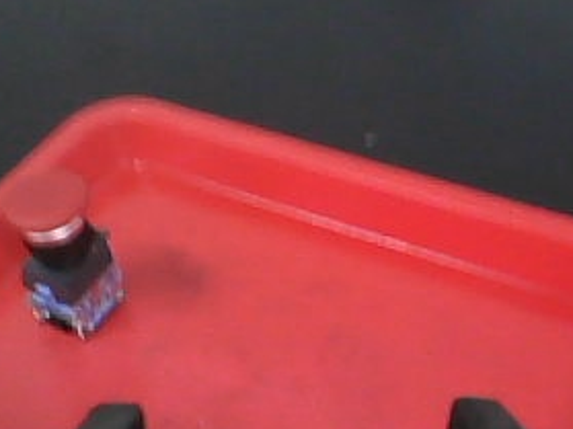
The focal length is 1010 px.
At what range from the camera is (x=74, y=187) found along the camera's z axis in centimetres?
44.5

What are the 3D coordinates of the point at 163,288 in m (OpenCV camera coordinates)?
(-0.061, 0.037, 0.501)

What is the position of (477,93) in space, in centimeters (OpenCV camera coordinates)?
(11.5, -7.3, 61.0)

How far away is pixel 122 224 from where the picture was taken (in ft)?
1.766

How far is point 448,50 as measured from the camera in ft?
2.117

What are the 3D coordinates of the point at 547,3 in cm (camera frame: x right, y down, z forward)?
(17.4, -14.1, 67.9)

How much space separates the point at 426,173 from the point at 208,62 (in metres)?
0.175

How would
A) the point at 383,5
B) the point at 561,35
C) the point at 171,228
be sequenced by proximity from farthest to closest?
the point at 383,5 → the point at 561,35 → the point at 171,228

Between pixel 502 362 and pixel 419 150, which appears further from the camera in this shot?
pixel 419 150

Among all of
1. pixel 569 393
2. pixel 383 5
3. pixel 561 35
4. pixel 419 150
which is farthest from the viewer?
pixel 383 5

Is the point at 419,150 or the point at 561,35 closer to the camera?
the point at 419,150

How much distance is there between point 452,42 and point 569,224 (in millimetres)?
213

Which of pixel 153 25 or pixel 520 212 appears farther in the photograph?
pixel 153 25

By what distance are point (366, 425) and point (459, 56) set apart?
29.1cm

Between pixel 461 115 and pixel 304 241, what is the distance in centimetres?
13.9

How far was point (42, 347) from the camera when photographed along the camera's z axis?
18.78 inches

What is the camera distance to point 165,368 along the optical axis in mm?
463

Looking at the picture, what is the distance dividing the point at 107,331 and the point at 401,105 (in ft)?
0.755

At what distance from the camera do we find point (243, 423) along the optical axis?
17.24 inches

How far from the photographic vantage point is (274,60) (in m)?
0.649

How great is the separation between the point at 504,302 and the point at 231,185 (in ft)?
0.525

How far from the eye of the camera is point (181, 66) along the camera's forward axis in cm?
64.9

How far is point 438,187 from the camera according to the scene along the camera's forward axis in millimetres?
500
